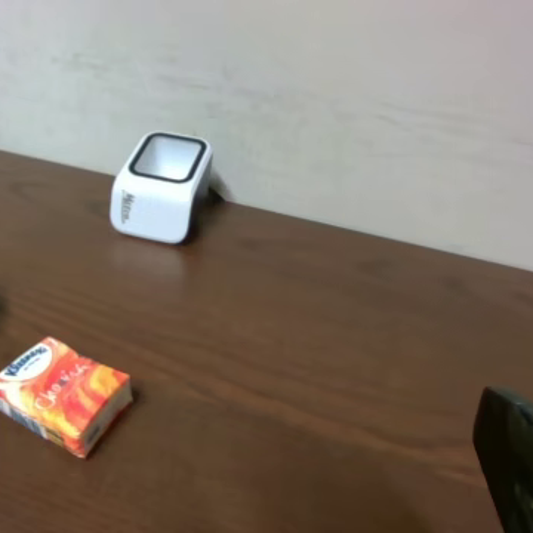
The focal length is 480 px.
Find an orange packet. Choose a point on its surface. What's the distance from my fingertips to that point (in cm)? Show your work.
Where the fingertips would meet: pixel (221, 441), depth ≈ 9.5 cm
Orange packet: pixel (57, 391), depth ≈ 28.3 cm
Ahead = object depth - fingertip depth = 28.3 - 9.5 = 18.8 cm
Right of the fingertips ≈ -9.7 cm
Down from the fingertips ≈ 4.0 cm
Distance = √(ahead² + right² + down²) = √(18.8² + (-9.7)² + 4.0²) = 21.5 cm
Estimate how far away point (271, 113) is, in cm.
57.2
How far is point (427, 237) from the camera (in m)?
0.579
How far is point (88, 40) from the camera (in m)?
0.601
